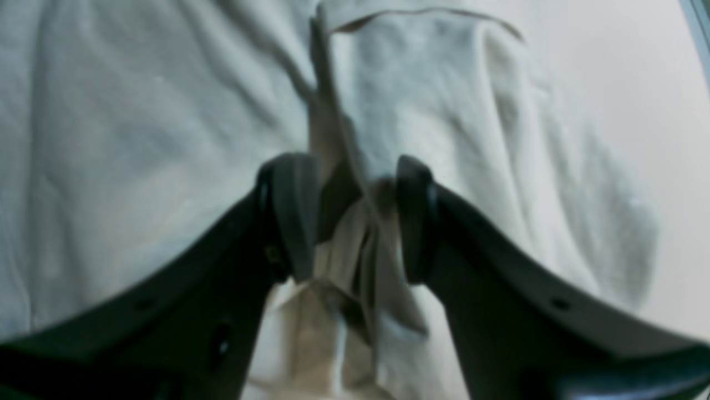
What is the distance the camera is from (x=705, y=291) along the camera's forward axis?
309mm

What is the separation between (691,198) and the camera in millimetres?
297

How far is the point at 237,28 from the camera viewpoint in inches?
5.59

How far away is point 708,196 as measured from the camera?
30.9 cm

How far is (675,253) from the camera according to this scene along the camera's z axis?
0.285 meters
